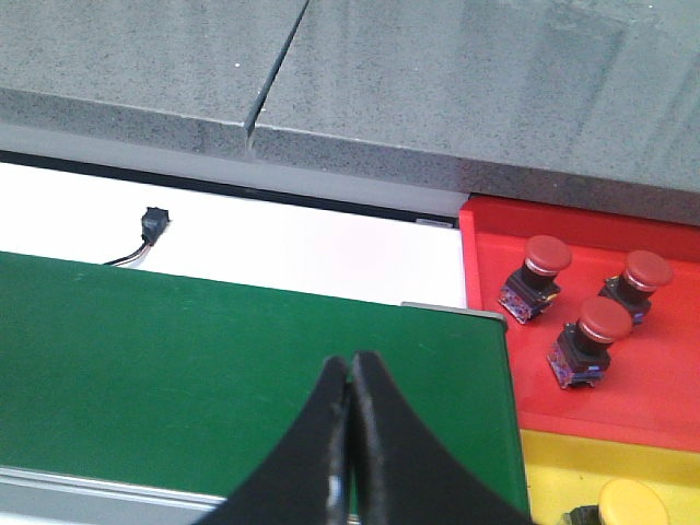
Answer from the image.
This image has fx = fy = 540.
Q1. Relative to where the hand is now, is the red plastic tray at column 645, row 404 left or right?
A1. right

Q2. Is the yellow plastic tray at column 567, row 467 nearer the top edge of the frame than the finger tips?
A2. No

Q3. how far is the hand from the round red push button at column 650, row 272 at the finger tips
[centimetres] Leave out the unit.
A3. 39.5

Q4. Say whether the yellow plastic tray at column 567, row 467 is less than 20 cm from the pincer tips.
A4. No

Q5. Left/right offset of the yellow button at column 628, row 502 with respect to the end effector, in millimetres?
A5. right by 150

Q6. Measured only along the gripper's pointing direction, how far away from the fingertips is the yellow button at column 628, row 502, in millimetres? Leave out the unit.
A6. 134

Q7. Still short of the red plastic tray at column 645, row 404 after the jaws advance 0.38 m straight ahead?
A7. No

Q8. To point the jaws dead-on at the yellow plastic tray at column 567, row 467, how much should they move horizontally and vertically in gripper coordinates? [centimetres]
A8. right by 15.2 / down by 20.9

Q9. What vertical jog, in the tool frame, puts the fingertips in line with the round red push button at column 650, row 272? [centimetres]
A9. down by 9.7

